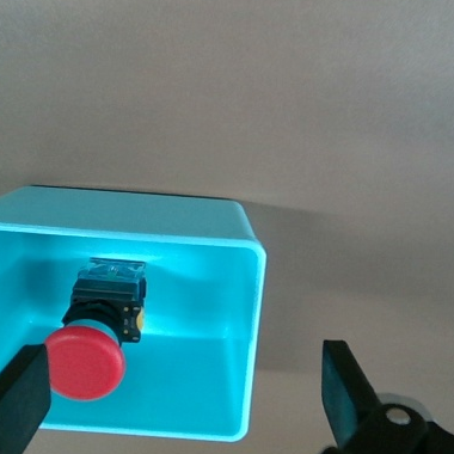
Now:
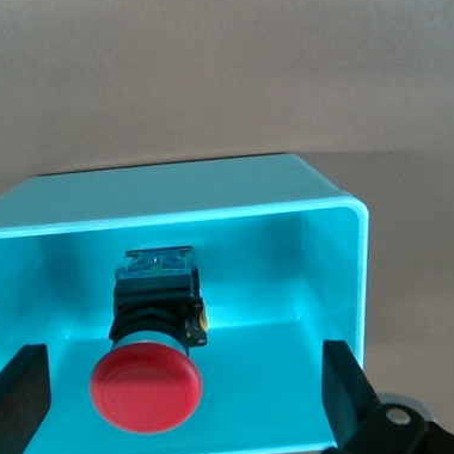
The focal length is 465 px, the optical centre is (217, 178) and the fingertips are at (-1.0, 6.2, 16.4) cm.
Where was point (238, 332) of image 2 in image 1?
[170, 340]
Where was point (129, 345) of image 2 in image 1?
[75, 328]
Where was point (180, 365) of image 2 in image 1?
[111, 350]
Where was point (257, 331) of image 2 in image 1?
[187, 342]
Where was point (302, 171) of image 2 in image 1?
[236, 216]
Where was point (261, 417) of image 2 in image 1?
[174, 408]
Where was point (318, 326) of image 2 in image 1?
[235, 346]
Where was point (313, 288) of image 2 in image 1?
[235, 314]
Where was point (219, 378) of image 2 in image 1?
[148, 372]
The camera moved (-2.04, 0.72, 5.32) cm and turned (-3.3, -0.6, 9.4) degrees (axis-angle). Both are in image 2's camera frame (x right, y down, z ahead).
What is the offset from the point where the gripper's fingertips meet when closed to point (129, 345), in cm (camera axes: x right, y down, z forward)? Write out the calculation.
Same point in image 1: (75, 328)
Lens distortion: small
Without the rotation = (75, 328) rotated by (3.3, 0.6, -9.4) degrees = (106, 319)
Shift in y = 319 − 345 = -26 px
Pixels from centre = 319 − 178 = 141 px
Depth = (focal length × move down − pixels from centre × move ahead) ÷ shift = (465 × 0.72 − 141 × 5.32) ÷ (-26) = (334.8 − 750.12) ÷ (-26) = -415.32 ÷ (-26) = 16.0 cm
Right of the camera = (x − centre x) × depth ÷ focal length = (129 − 217) × 16.0 ÷ 465 = -3.0 cm
Down from the camera = (y − centre y) × depth ÷ focal length = (345 − 178) × 16.0 ÷ 465 = 5.7 cm
From the fingertips = (right, down, depth) − fingertips = (-3.0, 5.7, 16.0) − (-1.0, 6.2, 16.4) = (-2.0, -0.5, -0.4) cm
Between the fingers? maybe
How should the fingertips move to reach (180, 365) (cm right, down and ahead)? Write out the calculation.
Same point in image 1: (111, 350)
Lens distortion: small
Without the rotation = (111, 350) rotated by (3.3, 0.6, -9.4) degrees = (145, 334)
Shift in x = 145 − 180 = -35 px
Pixels from centre = 145 − 217 = -72 px
Depth = (focal length × move right − pixels from centre × move ahead) ÷ shift = (465 × (-2.04) − (-72) × 5.32) ÷ (-35) = (-948.6 − (-383.04)) ÷ (-35) = -565.56 ÷ (-35) = 16.2 cm
Right of the camera = (x − centre x) × depth ÷ focal length = (180 − 217) × 16.2 ÷ 465 = -1.3 cm
Down from the camera = (y − centre y) × depth ÷ focal length = (365 − 178) × 16.2 ÷ 465 = 6.5 cm
From the fingertips = (right, down, depth) − fingertips = (-1.3, 6.5, 16.2) − (-1.0, 6.2, 16.4) = (-0.3, 0.3, -0.2) cm
Between the fingers? yes
